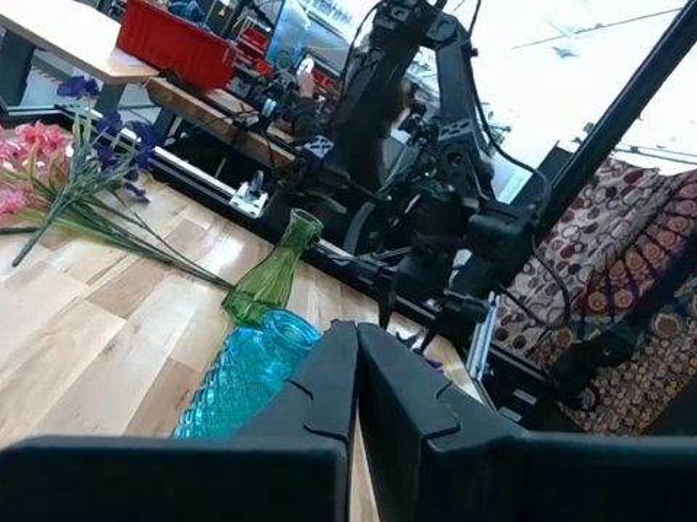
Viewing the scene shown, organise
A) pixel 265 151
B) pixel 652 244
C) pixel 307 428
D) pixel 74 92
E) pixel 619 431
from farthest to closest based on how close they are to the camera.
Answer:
pixel 652 244 > pixel 619 431 > pixel 265 151 > pixel 74 92 > pixel 307 428

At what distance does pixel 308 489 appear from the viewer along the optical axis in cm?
3.5

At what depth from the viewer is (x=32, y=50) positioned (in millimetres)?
1383

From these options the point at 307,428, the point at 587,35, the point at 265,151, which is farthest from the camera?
the point at 587,35

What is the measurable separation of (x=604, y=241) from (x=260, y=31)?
2.56 metres

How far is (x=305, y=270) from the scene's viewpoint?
73.0cm

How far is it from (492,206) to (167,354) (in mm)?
407

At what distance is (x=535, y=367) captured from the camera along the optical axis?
0.90 m

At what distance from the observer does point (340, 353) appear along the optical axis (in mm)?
86

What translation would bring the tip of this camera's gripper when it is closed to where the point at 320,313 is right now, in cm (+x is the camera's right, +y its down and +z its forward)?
(-4.1, 5.0, 50.8)

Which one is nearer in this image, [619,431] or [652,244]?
[619,431]

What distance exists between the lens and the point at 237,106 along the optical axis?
2.01m

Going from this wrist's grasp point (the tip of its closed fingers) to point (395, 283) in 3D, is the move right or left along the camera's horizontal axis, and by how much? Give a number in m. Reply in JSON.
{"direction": "right", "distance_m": 0.057}

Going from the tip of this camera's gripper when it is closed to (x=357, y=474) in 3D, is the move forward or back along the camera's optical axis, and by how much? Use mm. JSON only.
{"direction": "forward", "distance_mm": 266}

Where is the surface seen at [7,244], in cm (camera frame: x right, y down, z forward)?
(-28.6, -1.4, 37.3)

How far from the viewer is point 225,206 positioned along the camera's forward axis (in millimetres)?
736

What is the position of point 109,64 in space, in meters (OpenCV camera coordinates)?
(-0.742, -0.611, 1.407)

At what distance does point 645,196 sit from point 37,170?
3.18m

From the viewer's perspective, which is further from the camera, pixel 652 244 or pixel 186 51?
pixel 652 244

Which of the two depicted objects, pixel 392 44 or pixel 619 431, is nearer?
pixel 392 44

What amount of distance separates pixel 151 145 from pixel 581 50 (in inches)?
194.69

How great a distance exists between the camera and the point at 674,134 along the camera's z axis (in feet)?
11.67

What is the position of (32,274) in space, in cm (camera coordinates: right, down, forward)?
(-25.4, 1.1, 35.9)

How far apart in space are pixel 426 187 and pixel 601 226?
296.4 centimetres

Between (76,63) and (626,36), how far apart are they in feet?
15.23

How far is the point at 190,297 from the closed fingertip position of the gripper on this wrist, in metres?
0.39

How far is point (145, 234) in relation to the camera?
21.00 inches
